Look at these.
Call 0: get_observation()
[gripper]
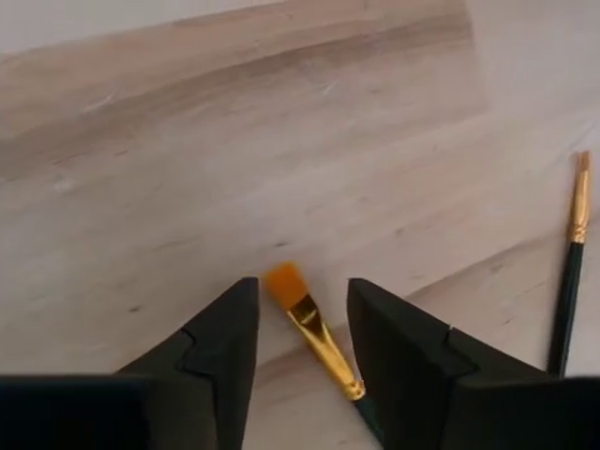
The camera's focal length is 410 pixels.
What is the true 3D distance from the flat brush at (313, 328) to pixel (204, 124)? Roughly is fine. Approximately 6 cm.
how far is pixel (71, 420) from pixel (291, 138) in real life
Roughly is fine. Somewhere around 9 cm.
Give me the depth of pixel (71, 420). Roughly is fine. Depth: 3 cm.
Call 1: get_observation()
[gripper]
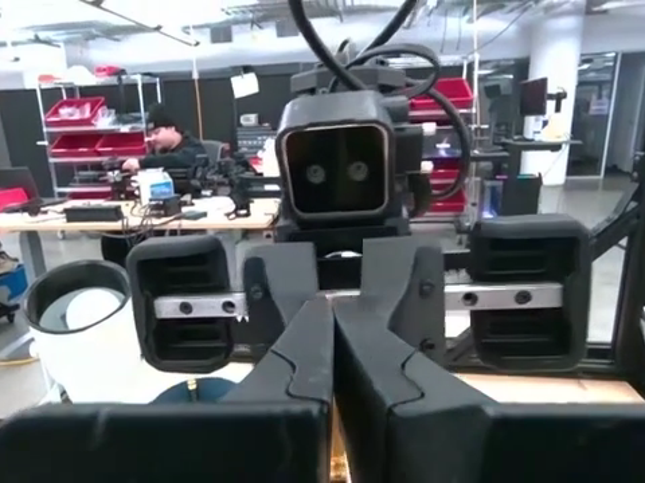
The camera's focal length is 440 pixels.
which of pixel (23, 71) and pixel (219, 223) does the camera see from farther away Pixel (23, 71) is further away.
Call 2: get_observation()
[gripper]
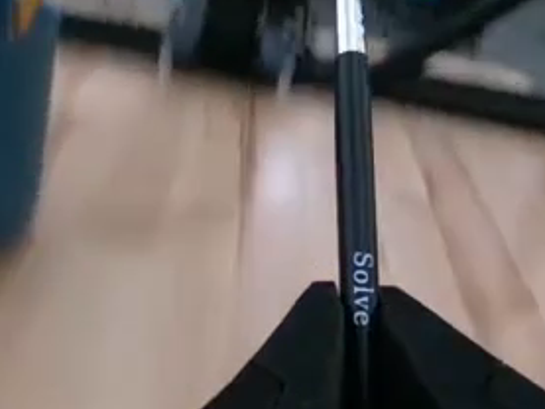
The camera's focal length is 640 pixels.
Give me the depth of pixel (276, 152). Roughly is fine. Depth: 48 cm.
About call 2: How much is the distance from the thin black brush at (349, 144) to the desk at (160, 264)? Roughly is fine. About 26 cm apart.
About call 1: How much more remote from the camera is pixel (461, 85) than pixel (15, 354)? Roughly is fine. Pixel (461, 85) is farther by 171 cm.
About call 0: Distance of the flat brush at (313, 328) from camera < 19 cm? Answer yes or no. yes
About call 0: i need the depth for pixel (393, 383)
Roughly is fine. The depth is 8 cm.
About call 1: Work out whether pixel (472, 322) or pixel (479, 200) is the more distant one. Looks like pixel (479, 200).
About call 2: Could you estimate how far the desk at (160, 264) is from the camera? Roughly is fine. About 35 cm.
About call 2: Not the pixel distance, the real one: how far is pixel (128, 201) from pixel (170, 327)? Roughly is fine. 11 cm or so.
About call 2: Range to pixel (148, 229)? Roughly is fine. 37 cm.
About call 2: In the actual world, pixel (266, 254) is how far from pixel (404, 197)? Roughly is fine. The distance is about 14 cm.
